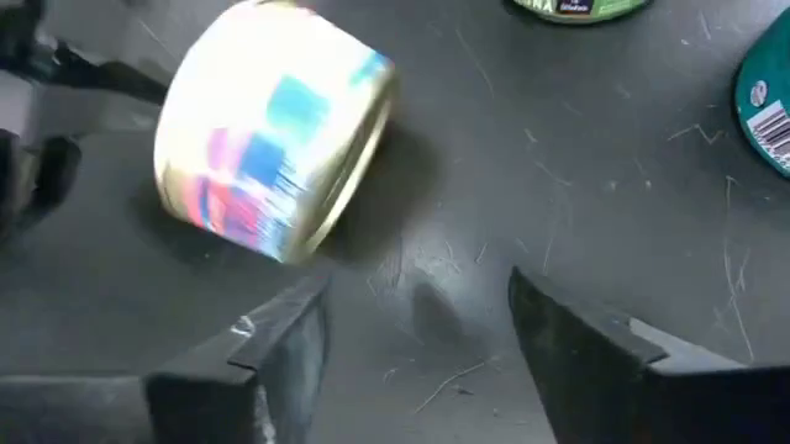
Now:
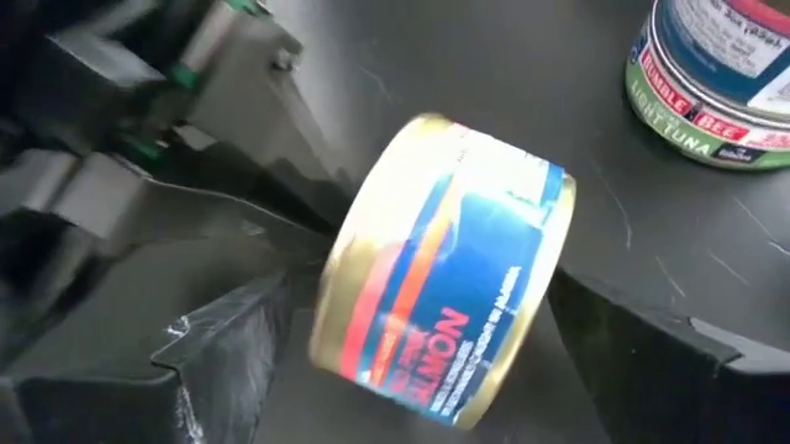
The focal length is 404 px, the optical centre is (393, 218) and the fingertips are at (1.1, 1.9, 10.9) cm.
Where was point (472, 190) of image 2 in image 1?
[287, 72]
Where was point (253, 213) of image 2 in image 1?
[137, 106]
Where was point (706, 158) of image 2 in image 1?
[555, 16]
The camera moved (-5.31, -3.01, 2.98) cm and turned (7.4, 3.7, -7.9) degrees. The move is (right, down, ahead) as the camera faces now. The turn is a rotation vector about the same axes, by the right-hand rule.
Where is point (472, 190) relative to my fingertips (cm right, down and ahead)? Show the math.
Same point in image 1: (287, 72)
Lens distortion: small
Without the rotation = (287, 72) rotated by (-7.4, -3.7, 7.9) degrees = (281, 112)
Parallax in x = 281 - 472 = -191 px
Pixels from centre = 281 - 393 = -112 px
Depth = (focal length * move right - pixels from centre * move ahead) / parallax = (404 * (-5.31) - (-112) * 2.98) / (-191) = (-2145.24 - (-333.76)) / (-191) = -1811.48 / (-191) = 9.5 cm
Right of the camera = (x - centre x) * depth / focal length = (472 - 393) * 9.5 / 404 = 1.9 cm
Down from the camera = (y - centre y) * depth / focal length = (190 - 218) * 9.5 / 404 = -0.7 cm
Offset = (right, down, depth) - fingertips = (1.9, -0.7, 9.5) - (1.1, 1.9, 10.9) = (0.8, -2.6, -1.4) cm
Is that point where the fingertips would close? no
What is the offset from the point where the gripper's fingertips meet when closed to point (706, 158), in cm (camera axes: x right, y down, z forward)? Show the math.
Same point in image 1: (555, 16)
Lens distortion: small
Without the rotation = (555, 16) rotated by (-7.4, -3.7, 7.9) degrees = (539, 102)
Parallax in x = 539 - 706 = -167 px
Pixels from centre = 539 - 393 = 146 px
Depth = (focal length * move right - pixels from centre * move ahead) / parallax = (404 * (-5.31) - 146 * 2.98) / (-167) = (-2145.24 - 435.08) / (-167) = -2580.32 / (-167) = 15.5 cm
Right of the camera: about 12.3 cm
Down from the camera: about -2.3 cm
Offset = (right, down, depth) - fingertips = (12.3, -2.3, 15.5) - (1.1, 1.9, 10.9) = (11.2, -4.2, 4.6) cm
Is that point where the fingertips would close? no
